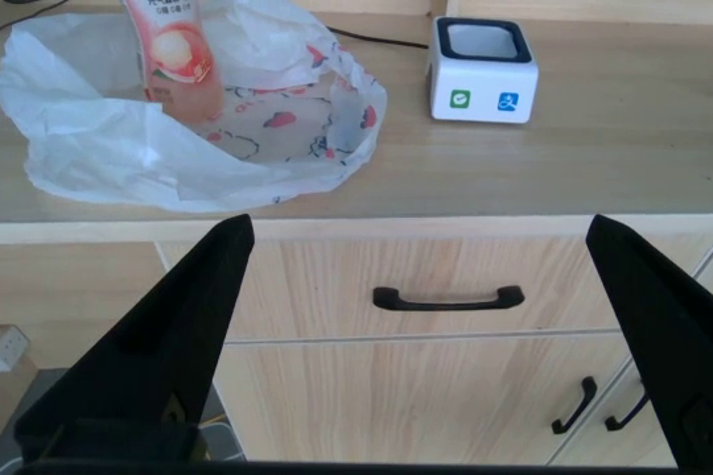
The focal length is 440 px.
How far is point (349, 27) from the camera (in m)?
0.635
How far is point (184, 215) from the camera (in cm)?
31.1
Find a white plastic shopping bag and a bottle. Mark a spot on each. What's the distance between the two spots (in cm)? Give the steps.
White plastic shopping bag: pixel (288, 143), depth ≈ 38.3 cm
Bottle: pixel (182, 81), depth ≈ 38.3 cm
Gap across the image ≈ 11.0 cm
Depth gap = 38.3 - 38.3 = 0.0 cm
Distance = √(gap across the image² + depth gap²) = √(11.0² + 0.0²) = 11.0 cm
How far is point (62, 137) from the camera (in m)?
0.235
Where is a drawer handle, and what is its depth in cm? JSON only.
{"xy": [387, 296], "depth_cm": 37.0}
